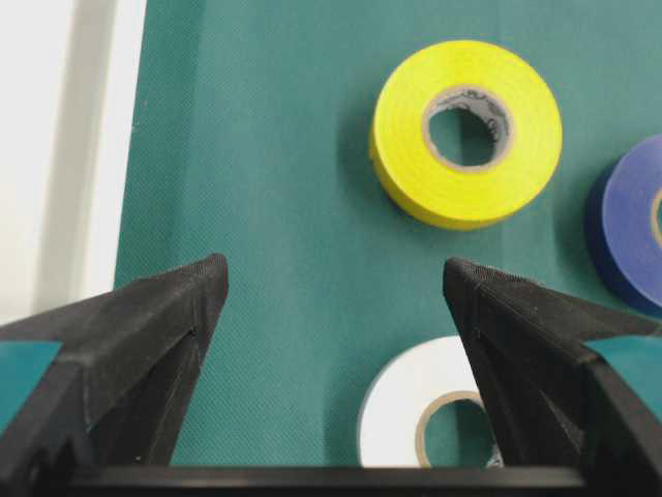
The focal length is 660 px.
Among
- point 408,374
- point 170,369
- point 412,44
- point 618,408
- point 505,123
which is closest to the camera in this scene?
point 618,408

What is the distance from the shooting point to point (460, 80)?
261mm

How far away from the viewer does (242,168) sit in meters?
0.268

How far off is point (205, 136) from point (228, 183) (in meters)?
0.022

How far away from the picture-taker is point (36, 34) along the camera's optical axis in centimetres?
27.4

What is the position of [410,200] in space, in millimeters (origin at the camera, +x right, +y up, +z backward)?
(34, 17, -252)

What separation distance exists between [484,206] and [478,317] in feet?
0.406

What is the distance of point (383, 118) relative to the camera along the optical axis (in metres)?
0.256

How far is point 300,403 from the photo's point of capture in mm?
251

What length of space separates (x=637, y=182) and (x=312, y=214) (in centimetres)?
12.8

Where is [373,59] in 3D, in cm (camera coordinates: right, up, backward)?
(2.3, 7.9, -28.1)

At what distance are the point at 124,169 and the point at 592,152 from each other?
18.9cm

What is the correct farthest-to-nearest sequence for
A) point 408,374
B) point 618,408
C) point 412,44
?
point 412,44, point 408,374, point 618,408

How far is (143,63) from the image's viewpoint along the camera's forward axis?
0.900 ft

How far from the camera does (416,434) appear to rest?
0.235 m

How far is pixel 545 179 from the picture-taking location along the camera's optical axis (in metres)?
0.254

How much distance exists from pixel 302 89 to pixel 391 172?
57 millimetres

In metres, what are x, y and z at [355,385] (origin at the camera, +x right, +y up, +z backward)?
(0.013, -0.055, -0.253)

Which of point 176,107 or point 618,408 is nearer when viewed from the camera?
point 618,408

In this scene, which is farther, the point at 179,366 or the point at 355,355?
the point at 355,355

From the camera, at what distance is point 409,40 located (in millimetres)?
284

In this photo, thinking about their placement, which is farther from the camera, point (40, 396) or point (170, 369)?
point (170, 369)

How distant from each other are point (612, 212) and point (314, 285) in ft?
0.390
